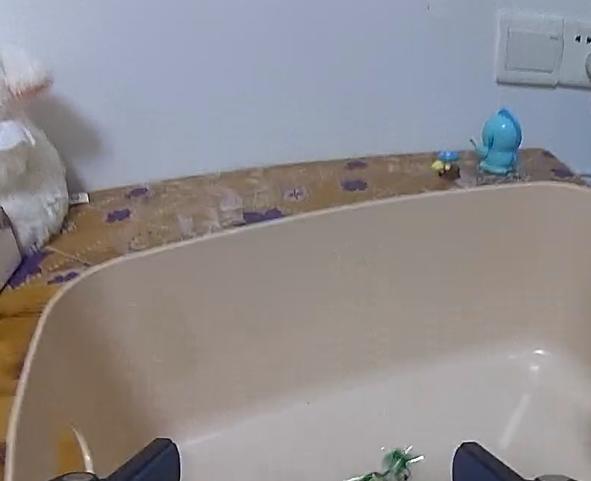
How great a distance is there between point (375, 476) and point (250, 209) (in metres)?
0.34

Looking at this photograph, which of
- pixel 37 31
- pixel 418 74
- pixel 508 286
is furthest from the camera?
pixel 418 74

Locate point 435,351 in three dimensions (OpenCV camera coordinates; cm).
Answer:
(8.4, 6.6, 32.5)

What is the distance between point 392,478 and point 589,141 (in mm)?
605

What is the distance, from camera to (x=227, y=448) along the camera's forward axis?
0.29 metres

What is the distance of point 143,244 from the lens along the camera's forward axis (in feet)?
1.67

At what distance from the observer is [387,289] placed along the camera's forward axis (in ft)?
0.98

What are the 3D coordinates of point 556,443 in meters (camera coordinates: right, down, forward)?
(0.145, 0.109, 0.270)

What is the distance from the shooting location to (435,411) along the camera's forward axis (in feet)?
0.98

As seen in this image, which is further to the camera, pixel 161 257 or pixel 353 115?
pixel 353 115

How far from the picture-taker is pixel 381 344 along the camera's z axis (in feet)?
1.03

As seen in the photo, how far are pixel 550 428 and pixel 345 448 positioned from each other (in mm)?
118

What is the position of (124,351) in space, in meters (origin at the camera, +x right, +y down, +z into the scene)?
(-0.085, 0.053, 0.263)

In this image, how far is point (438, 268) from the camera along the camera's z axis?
302mm

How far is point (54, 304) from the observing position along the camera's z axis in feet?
0.73

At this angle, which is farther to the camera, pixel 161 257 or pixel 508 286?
pixel 508 286

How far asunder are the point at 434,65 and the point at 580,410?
443 mm

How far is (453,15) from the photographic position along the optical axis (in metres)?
0.58

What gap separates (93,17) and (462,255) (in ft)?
1.51

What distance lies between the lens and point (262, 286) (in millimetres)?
278

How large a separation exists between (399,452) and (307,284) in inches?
4.01

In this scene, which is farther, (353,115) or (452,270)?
(353,115)

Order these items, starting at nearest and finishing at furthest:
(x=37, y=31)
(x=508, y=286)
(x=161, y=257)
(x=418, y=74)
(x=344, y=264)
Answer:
1. (x=161, y=257)
2. (x=344, y=264)
3. (x=508, y=286)
4. (x=37, y=31)
5. (x=418, y=74)
